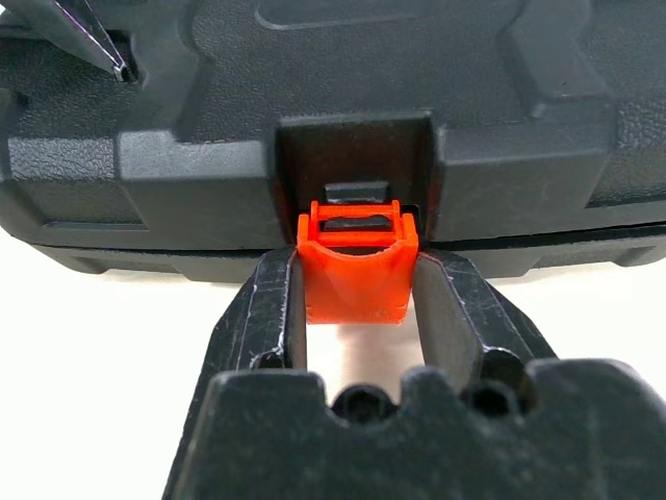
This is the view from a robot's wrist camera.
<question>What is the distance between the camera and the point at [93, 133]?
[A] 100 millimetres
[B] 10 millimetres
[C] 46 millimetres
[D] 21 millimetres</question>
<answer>A</answer>
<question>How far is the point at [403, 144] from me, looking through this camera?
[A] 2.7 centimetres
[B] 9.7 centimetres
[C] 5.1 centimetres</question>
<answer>B</answer>
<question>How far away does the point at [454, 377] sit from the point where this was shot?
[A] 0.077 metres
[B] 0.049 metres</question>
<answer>A</answer>
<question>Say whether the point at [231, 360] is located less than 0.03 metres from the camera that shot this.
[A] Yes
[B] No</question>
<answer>B</answer>
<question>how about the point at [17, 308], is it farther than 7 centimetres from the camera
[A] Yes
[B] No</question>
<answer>A</answer>
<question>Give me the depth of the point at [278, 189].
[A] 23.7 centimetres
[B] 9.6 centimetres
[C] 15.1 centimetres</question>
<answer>B</answer>
